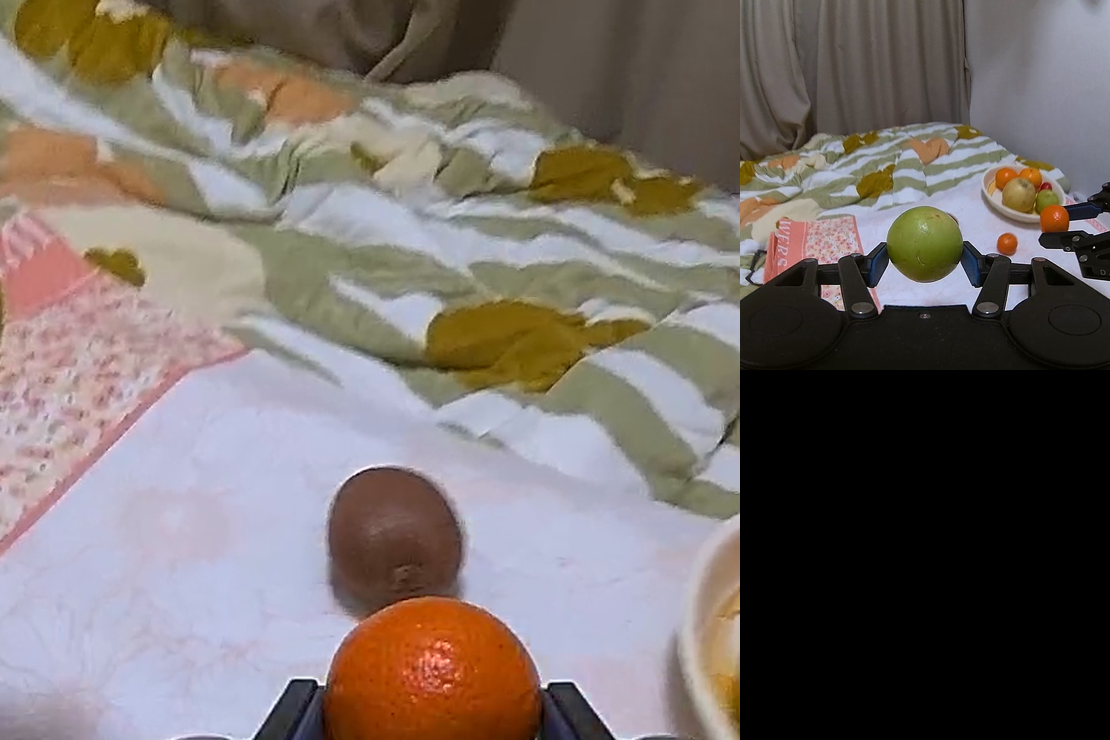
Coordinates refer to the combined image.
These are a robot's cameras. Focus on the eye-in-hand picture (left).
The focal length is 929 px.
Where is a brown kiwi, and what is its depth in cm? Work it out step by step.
Position in the image: (396, 535)
Edges: (327, 553), (459, 520)
Apparent span = √((459 - 327)² + (553 - 520)²) = 136 px
True span ≈ 5.1 cm
Depth = focal length × true span / apparent span = 929 × 5.1 / 136 = 34.8 cm
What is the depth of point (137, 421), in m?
0.42
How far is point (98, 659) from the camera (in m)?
0.32
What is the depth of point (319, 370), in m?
0.79
